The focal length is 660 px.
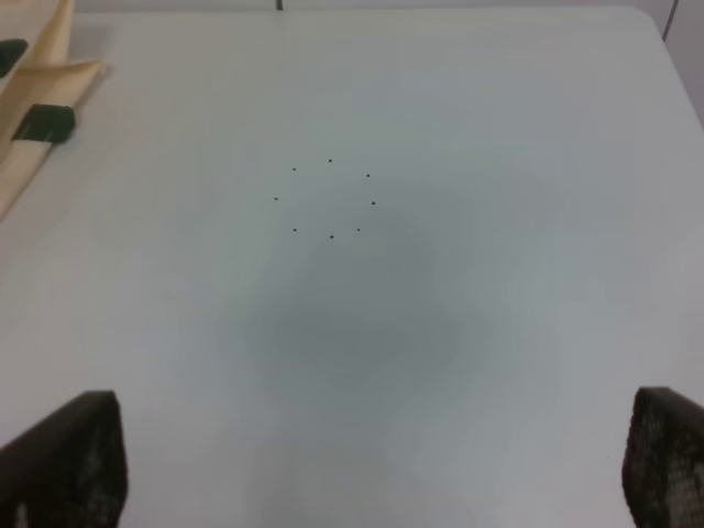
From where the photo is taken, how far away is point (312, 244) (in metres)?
0.49

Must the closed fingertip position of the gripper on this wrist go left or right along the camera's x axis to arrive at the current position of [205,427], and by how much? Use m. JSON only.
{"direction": "left", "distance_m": 0.091}

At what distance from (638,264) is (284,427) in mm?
266

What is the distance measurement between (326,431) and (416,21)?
464 millimetres

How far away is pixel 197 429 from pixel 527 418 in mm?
195

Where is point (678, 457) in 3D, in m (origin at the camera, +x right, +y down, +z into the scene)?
(0.051, 0.029, 0.103)

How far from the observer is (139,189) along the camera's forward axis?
1.760ft

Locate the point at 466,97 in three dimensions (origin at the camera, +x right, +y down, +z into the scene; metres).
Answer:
(0.105, -0.153, 0.597)

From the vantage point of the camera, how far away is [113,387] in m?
0.42

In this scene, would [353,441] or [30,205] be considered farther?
[30,205]

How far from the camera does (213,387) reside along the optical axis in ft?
1.36

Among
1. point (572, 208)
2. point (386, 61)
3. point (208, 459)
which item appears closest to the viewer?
point (208, 459)

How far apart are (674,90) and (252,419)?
46.3cm

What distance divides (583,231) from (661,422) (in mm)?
399

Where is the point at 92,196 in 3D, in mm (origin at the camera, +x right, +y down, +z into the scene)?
(-205, -58, 534)

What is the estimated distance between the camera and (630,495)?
0.392 ft

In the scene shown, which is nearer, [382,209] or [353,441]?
[353,441]

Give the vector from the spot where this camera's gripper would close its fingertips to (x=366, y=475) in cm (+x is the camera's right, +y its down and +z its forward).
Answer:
(0.5, 8.6, 25.3)

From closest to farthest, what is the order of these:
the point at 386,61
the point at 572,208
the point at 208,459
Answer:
the point at 208,459
the point at 572,208
the point at 386,61

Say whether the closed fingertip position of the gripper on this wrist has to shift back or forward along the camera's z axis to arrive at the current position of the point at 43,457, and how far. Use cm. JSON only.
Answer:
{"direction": "back", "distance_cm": 2.8}

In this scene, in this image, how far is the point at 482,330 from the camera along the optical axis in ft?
1.42

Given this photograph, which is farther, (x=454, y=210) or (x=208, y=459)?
(x=454, y=210)

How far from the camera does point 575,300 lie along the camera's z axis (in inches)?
17.52

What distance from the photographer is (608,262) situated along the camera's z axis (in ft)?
1.52

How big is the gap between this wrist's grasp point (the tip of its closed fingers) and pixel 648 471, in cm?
4.6

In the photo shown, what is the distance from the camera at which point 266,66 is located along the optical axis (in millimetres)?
644

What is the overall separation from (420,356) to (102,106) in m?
0.39
